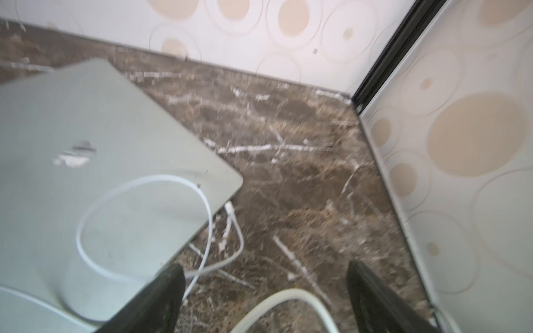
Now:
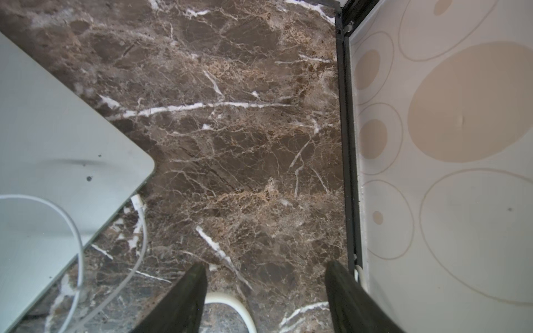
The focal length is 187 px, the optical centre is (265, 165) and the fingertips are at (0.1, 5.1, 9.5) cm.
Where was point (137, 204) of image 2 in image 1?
[230, 209]
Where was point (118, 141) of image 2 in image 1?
[218, 163]
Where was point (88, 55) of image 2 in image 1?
[198, 116]
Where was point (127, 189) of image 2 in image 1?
[225, 196]
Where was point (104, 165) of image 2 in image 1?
[209, 178]
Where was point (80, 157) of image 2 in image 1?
[194, 170]
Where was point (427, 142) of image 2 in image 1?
[453, 166]
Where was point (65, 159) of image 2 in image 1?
[183, 171]
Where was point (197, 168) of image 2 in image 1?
[270, 188]
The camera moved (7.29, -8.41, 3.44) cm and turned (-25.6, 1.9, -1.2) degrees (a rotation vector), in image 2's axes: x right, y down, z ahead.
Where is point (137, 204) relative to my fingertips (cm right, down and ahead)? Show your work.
Same point in image 1: (230, 209)
Lens distortion: small
With the camera's turn undone = (230, 209) rotated by (25.6, -1.9, 1.2) degrees = (224, 123)
Disparity in x = 224 - 137 = 87 px
Pixels from centre = 224 - 265 = -41 px
Depth = (focal length * move right - pixels from centre * move ahead) / disparity = (187 * 7.29 - (-41) * 3.44) / 87 = (1363.23 - (-141.04)) / 87 = 1504.27 / 87 = 17.3 cm
Right of the camera ~ -11.9 cm
Down from the camera ~ 3.4 cm
From the fingertips = (right, down, depth) - fingertips = (-11.9, 3.4, 17.3) - (0.1, 5.1, 9.5) = (-12.0, -1.7, 7.8) cm
Is that point where the fingertips would close? no
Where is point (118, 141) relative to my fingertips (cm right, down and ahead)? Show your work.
Same point in image 1: (218, 163)
Lens distortion: small
With the camera's turn undone = (218, 163) rotated by (25.6, -1.9, 1.2) degrees = (206, 71)
Disparity in x = 206 - 118 = 88 px
Pixels from centre = 206 - 265 = -59 px
Depth = (focal length * move right - pixels from centre * move ahead) / disparity = (187 * 7.29 - (-59) * 3.44) / 88 = (1363.23 - (-202.96)) / 88 = 1566.19 / 88 = 17.8 cm
Right of the camera ~ -14.0 cm
Down from the camera ~ -2.1 cm
From the fingertips = (right, down, depth) - fingertips = (-14.0, -2.1, 17.8) - (0.1, 5.1, 9.5) = (-14.1, -7.2, 8.3) cm
Is that point where the fingertips would close? no
